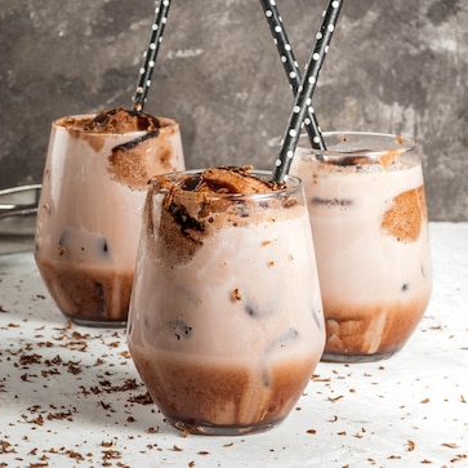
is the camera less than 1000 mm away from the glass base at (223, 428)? Yes.
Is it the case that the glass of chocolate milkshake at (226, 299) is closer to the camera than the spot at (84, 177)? Yes.
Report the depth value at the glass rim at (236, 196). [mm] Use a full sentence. The distance between the lens and the glass rim at (236, 196) is 731 mm.
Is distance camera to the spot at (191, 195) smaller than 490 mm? No.
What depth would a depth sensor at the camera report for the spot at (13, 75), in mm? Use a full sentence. Looking through the camera, the spot at (13, 75) is about 1194 mm away.
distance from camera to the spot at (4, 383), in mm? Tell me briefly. The depth at the spot at (4, 383) is 823 mm.
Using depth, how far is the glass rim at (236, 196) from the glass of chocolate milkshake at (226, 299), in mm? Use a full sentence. The distance separating the glass rim at (236, 196) and the glass of chocolate milkshake at (226, 299) is roughly 43 mm.
